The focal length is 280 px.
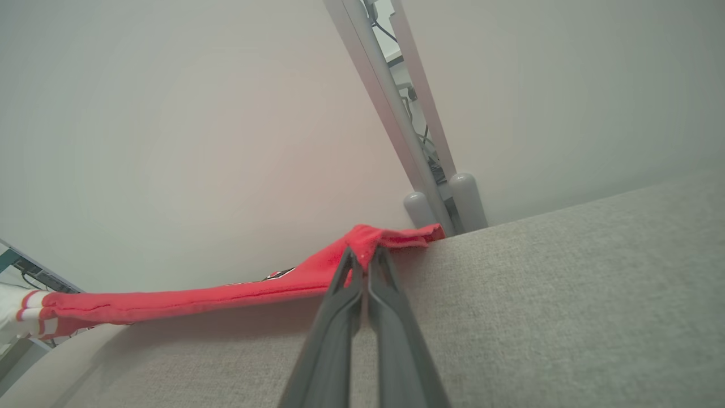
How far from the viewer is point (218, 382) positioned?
172 millimetres

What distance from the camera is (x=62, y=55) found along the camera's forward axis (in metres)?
0.376

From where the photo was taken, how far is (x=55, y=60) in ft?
1.259

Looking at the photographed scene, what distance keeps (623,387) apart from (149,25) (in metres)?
0.530

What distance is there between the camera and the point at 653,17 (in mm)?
251

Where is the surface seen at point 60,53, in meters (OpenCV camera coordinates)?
(-0.436, -0.249, 0.376)

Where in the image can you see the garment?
(226, 292)

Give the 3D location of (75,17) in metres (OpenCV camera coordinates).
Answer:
(-0.383, -0.278, 0.345)

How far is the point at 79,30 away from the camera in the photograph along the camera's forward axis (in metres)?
0.354

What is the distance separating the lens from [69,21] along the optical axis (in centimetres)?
34.8

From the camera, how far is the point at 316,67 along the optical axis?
34.2 cm

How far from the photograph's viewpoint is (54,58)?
38.3cm

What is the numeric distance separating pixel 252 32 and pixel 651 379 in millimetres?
436
